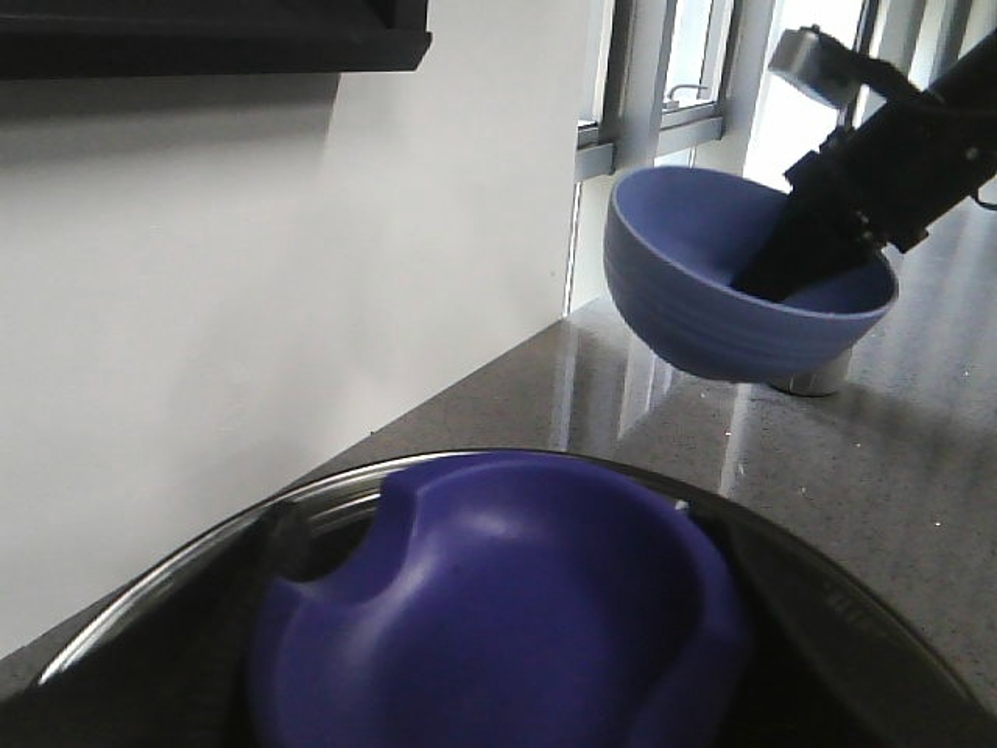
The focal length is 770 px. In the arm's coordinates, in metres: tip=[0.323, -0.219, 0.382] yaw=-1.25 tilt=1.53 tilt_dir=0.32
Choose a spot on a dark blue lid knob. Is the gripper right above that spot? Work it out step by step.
Dark blue lid knob: at (499, 608)
Where the gripper would land: (496, 560)
Offset right in the picture ~ 0.000 m
Offset up in the picture ~ -0.020 m
Picture right, in the arm's axes = (cos(yaw), sin(yaw)) = (cos(-1.25), sin(-1.25)) = (0.315, -0.949)
Picture up, in the arm's axes = (-sin(yaw), cos(yaw)) = (0.949, 0.315)
Move = offset right * picture right + offset up * picture up = 0.000 * (0.315, -0.949) + (-0.020) * (0.949, 0.315) = (-0.019, -0.006) m
New position = tip + move = (0.323, -0.219) + (-0.019, -0.006) = (0.304, -0.225) m
Length of the move = sqrt((-0.019)**2 + (-0.006)**2) = 0.01992 m
Lined up (within 0.02 m)? 0.01992 < 0.02, so yes
